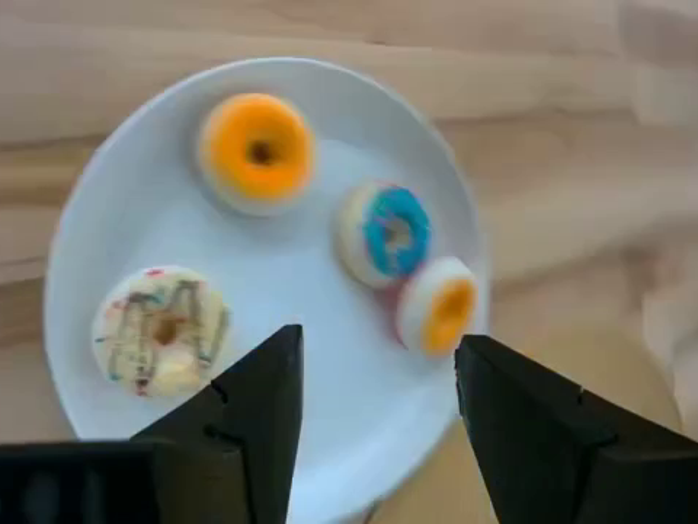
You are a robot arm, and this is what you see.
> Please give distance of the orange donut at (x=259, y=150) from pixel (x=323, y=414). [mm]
Approximately 123 millimetres
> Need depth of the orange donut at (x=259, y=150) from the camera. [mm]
Approximately 184 millimetres
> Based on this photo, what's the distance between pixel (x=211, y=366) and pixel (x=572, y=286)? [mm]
Approximately 252 millimetres
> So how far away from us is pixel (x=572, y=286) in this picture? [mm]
Approximately 321 millimetres
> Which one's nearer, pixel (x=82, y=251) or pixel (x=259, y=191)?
Pixel (x=82, y=251)
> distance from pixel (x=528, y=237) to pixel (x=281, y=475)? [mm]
Approximately 253 millimetres
